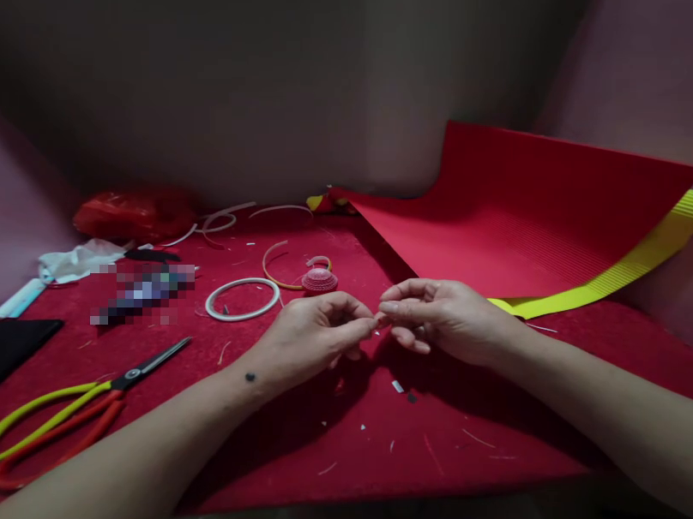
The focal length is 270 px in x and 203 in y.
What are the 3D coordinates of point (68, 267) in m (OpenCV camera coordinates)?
(-0.403, 0.017, 0.411)

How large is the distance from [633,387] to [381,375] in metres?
0.17

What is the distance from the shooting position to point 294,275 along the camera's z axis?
1.246 ft

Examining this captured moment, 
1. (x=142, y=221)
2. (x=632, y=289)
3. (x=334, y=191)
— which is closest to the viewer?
(x=632, y=289)

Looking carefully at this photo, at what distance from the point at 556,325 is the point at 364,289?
215 millimetres

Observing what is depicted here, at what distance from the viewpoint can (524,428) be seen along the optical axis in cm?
19.2

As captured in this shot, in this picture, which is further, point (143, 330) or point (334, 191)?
point (334, 191)

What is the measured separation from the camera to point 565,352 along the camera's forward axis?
0.17 metres

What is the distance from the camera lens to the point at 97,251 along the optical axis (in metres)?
0.44

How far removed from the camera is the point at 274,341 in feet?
0.58

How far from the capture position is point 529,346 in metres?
0.17

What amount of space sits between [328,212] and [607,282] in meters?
0.43

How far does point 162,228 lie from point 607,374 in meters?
0.60

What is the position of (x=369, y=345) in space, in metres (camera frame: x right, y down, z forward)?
(0.024, 0.117, 0.267)

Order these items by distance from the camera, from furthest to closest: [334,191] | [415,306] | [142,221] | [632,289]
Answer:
[334,191]
[142,221]
[632,289]
[415,306]

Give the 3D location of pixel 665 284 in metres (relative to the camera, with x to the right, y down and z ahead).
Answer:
(0.324, 0.034, 0.264)

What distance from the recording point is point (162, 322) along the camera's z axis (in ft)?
1.02

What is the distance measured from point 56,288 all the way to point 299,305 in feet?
1.38

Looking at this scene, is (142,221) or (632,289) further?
(142,221)

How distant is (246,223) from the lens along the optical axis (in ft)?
1.71

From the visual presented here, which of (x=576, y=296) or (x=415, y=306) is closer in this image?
(x=415, y=306)

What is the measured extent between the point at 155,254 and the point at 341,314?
14.49 inches

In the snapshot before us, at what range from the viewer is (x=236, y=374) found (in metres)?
0.17
